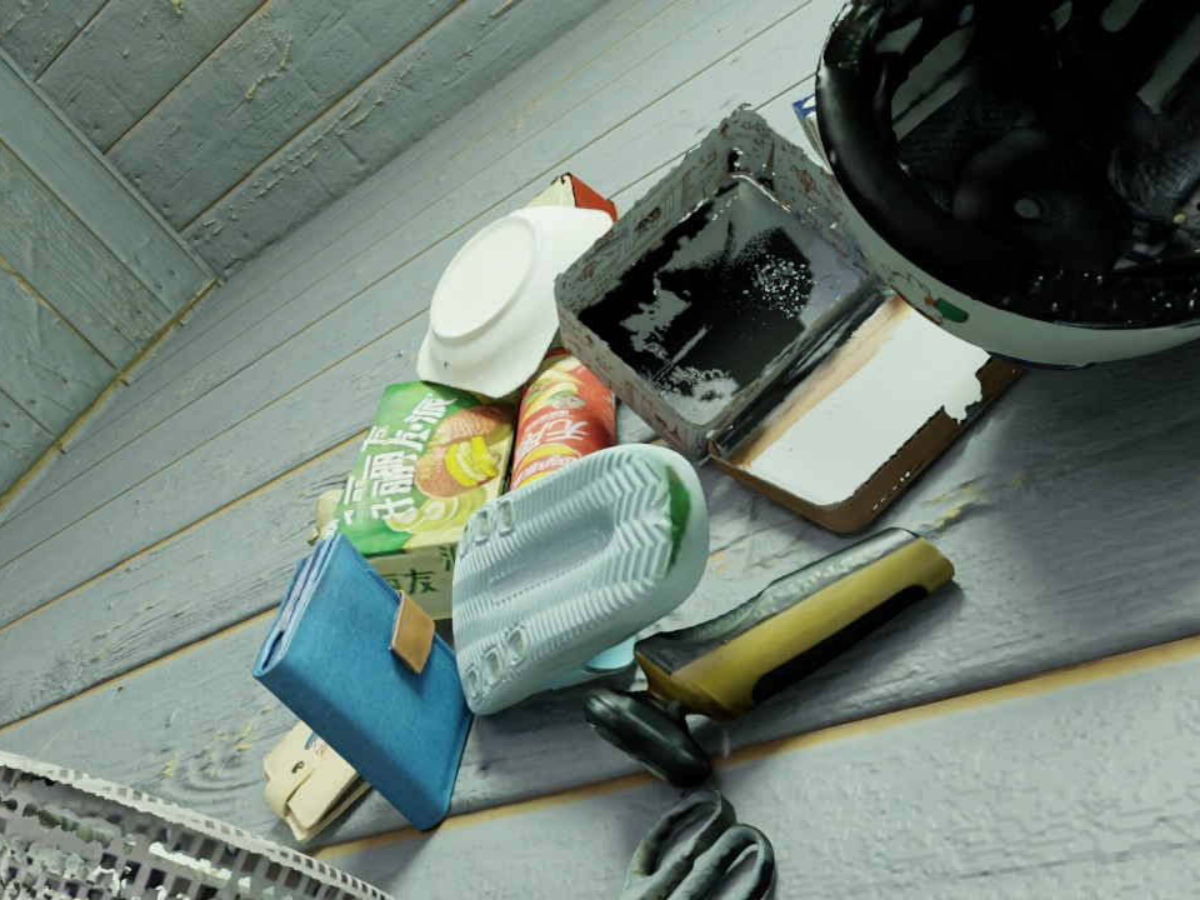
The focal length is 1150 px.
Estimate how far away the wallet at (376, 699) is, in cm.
61.2
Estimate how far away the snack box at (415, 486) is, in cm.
81.3
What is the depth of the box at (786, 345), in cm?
65.7
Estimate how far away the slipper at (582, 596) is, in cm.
57.6
